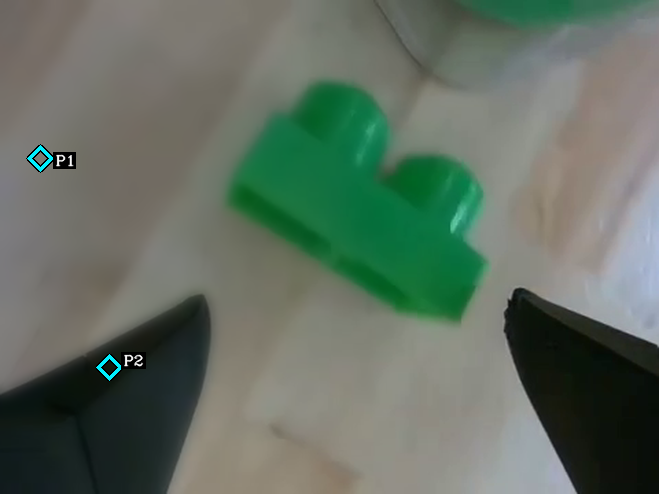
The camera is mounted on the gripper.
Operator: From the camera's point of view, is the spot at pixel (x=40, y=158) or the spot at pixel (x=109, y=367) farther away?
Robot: the spot at pixel (x=40, y=158)
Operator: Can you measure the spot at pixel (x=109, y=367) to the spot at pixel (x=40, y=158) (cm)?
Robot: roughly 7.8 cm
